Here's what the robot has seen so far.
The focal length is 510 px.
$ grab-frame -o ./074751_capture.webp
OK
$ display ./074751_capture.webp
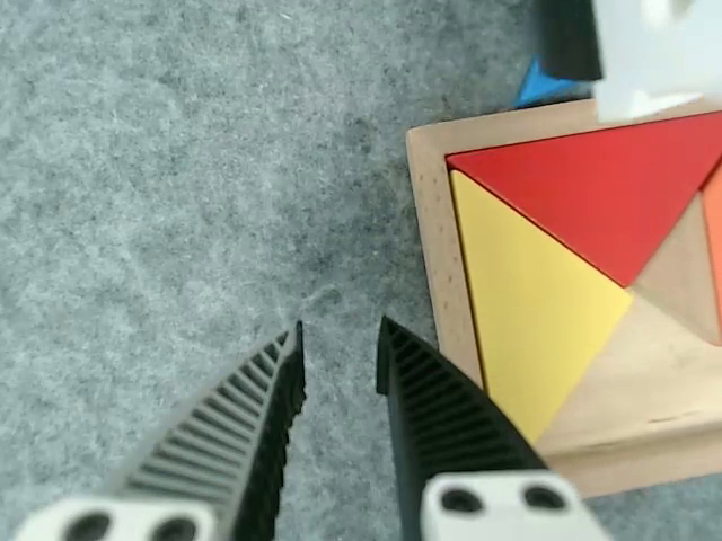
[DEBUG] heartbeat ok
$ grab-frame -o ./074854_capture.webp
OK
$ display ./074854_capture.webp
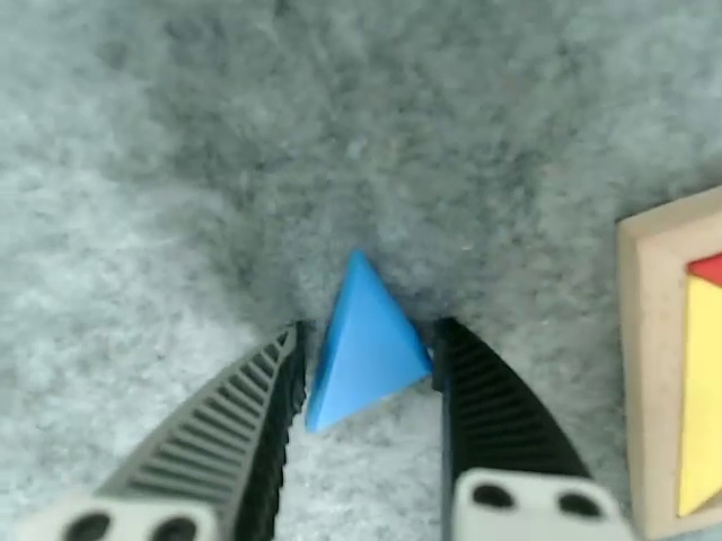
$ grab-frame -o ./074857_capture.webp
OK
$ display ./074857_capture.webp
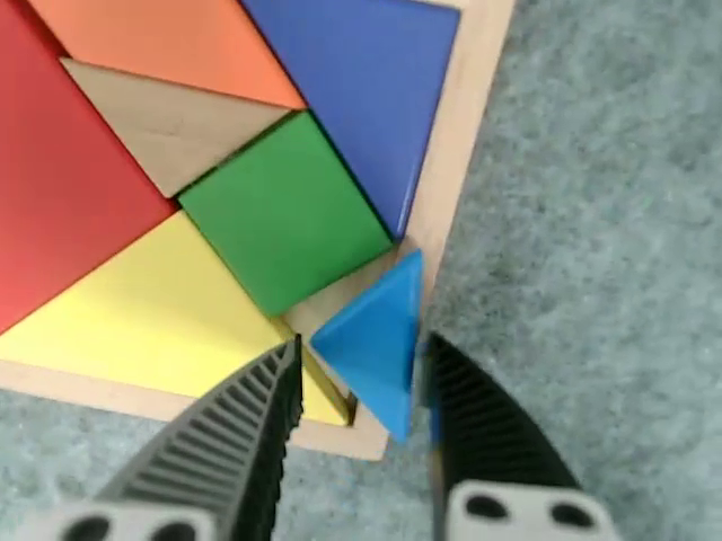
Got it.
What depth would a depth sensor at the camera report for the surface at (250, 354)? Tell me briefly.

It's about 12.8 centimeters away.

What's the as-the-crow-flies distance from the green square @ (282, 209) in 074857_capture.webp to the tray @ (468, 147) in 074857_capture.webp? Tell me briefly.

Approximately 4.3 centimeters.

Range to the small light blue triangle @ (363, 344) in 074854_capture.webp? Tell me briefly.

Estimated at 11.0 centimeters.

